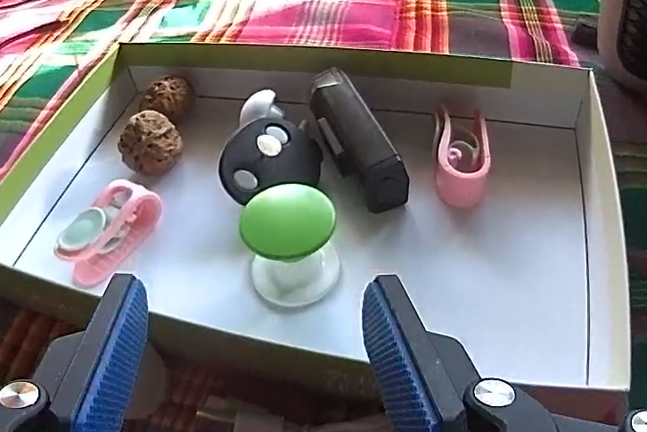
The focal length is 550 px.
If this image had been mistakenly mirrored left-to-right, on which side of the green-capped knob would the pink clip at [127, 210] appear, right or left?
(A) left
(B) right
B
If columns are counted from the image's left edge, is the pink clip's column number minus the green-capped knob's negative or positive?
(A) positive
(B) negative
B
